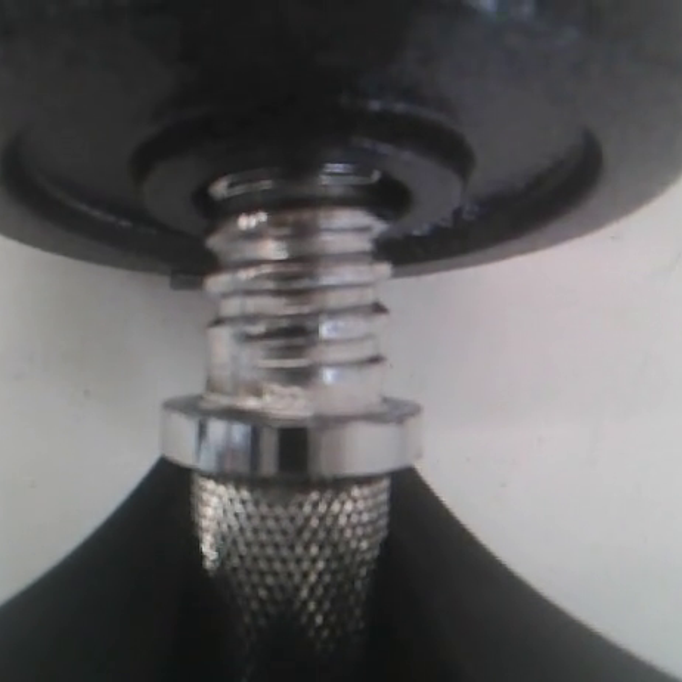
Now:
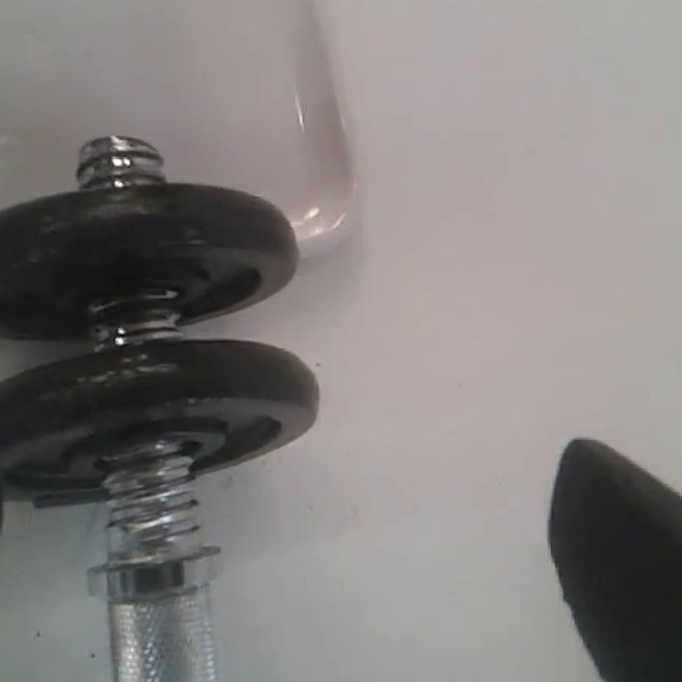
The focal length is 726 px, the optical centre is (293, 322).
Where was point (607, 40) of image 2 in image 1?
out of view
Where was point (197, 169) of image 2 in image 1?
out of view
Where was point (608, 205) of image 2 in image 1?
out of view
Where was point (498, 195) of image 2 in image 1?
out of view
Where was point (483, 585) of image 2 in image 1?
out of view
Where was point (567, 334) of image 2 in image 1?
out of view
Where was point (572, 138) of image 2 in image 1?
out of view
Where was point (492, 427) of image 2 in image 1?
out of view
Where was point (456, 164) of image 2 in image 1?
out of view
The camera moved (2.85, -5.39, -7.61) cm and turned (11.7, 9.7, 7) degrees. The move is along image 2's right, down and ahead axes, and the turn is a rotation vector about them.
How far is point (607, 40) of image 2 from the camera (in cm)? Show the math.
Match in image 1: out of view, so can't triangulate
Estimated depth ≈ 39.3 cm
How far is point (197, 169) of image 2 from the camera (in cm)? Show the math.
Match in image 1: out of view, so can't triangulate
Estimated depth ≈ 28.3 cm
